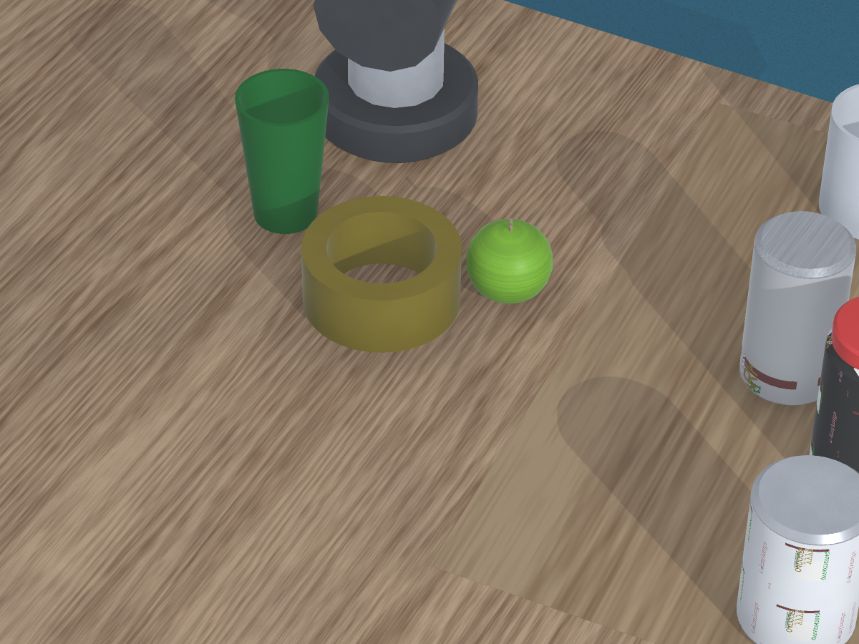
* **depth at the can at (794, 303):** 5.8 ft
* **range the can at (794, 303) to the cup at (283, 146):** 1.2 ft
* **range the surface at (761, 423) to the surface at (348, 2):** 1.4 ft
* **the surface at (761, 423) range from camera:** 6.0 ft
